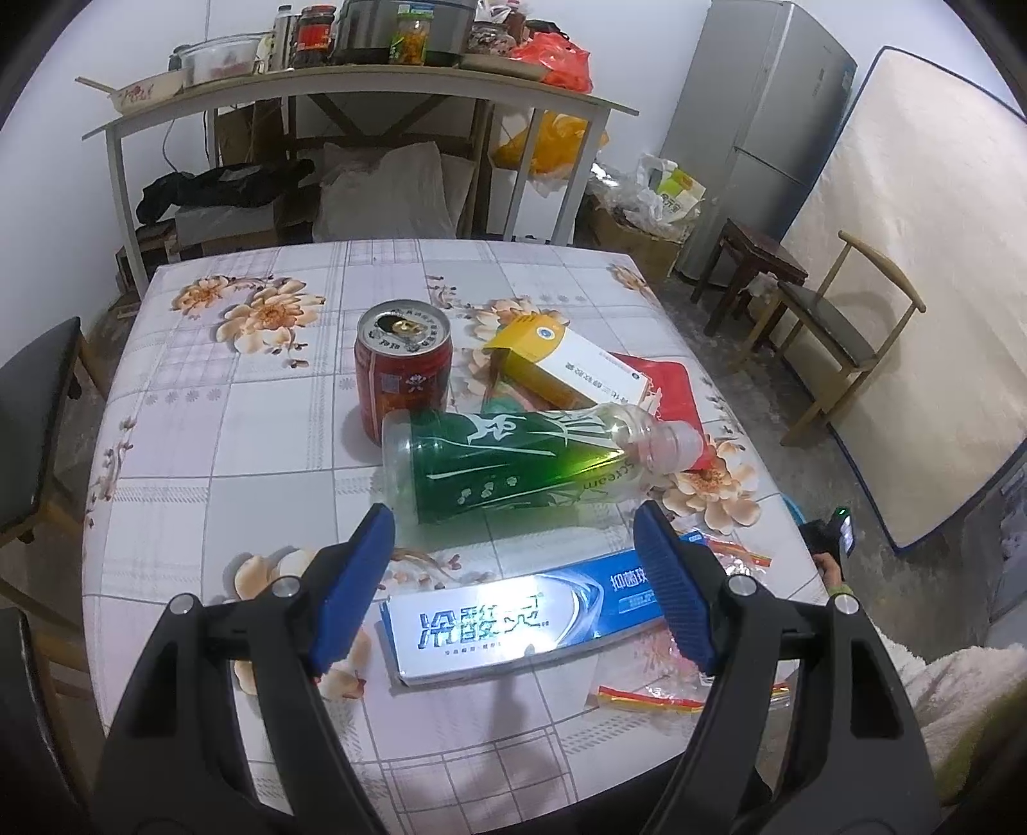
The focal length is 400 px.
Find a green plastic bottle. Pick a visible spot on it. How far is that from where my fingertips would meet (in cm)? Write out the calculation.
Where the fingertips would meet: pixel (515, 511), depth: about 13.1 cm
Green plastic bottle: pixel (450, 465), depth: about 20.5 cm
Ahead = object depth - fingertip depth = 20.5 - 13.1 = 7.4 cm
Right of the fingertips: about -3.4 cm
Down from the fingertips: about -0.5 cm
Total distance = sqrt(ahead^2 + right^2 + down^2) = sqrt(7.4^2 + (-3.4)^2 + (-0.5)^2) = 8.2 cm
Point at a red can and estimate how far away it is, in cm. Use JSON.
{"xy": [404, 346], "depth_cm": 22.3}
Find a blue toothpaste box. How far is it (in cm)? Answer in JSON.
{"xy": [450, 633], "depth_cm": 17.1}
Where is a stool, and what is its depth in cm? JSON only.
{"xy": [757, 253], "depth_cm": 117.3}
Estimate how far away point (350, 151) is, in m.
1.003
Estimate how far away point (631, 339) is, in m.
0.441
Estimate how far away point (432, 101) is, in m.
1.176
